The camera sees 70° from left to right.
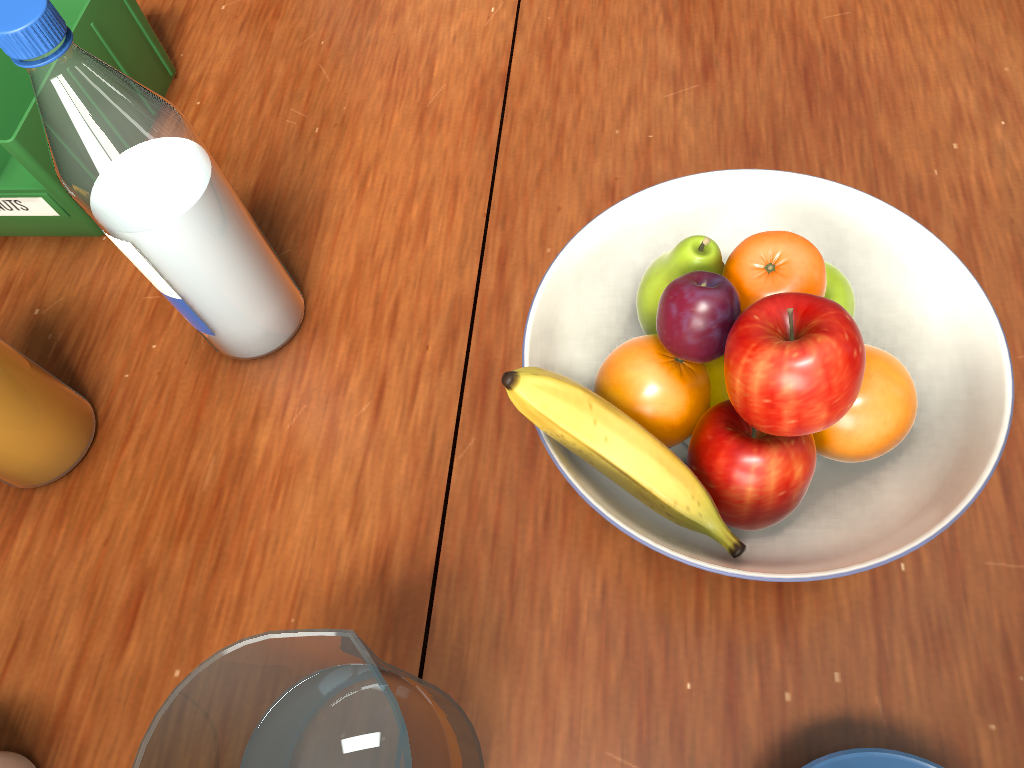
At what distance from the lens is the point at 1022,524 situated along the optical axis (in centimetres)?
47.8

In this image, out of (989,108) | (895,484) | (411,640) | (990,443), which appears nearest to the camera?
(990,443)

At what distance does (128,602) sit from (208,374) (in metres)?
0.185

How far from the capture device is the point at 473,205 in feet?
2.165

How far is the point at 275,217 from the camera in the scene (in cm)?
68.2

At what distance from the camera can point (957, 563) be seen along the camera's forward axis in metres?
0.472

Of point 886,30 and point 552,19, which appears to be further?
point 552,19

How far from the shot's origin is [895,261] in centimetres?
50.0

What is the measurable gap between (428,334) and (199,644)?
281 mm

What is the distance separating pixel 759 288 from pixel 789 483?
11.6 centimetres

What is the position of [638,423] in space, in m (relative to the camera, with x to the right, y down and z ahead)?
(0.077, 0.024, 0.449)

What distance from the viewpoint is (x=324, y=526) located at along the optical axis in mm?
536

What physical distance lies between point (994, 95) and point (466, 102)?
47.4 centimetres

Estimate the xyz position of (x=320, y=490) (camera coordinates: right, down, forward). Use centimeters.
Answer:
(-14.3, 7.9, 55.0)

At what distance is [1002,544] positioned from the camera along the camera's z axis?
1.556ft

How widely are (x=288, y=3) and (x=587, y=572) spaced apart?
28.15 inches

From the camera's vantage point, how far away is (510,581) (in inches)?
19.75

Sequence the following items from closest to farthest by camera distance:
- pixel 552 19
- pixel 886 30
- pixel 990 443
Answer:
pixel 990 443 → pixel 886 30 → pixel 552 19

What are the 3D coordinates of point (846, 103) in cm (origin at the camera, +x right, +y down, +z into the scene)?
(30.0, -25.2, 66.2)

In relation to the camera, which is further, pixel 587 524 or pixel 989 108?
pixel 989 108

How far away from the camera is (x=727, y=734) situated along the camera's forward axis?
444 millimetres

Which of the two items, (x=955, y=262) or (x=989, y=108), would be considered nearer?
(x=955, y=262)

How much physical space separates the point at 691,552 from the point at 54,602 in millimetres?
453
